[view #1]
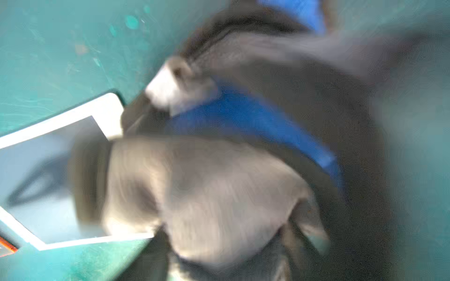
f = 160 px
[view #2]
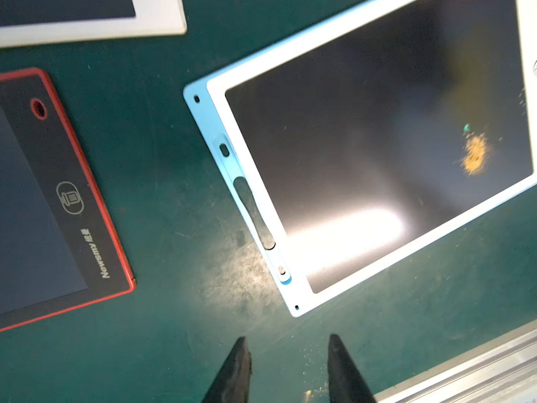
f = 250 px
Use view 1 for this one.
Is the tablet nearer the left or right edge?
left
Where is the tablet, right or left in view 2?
right
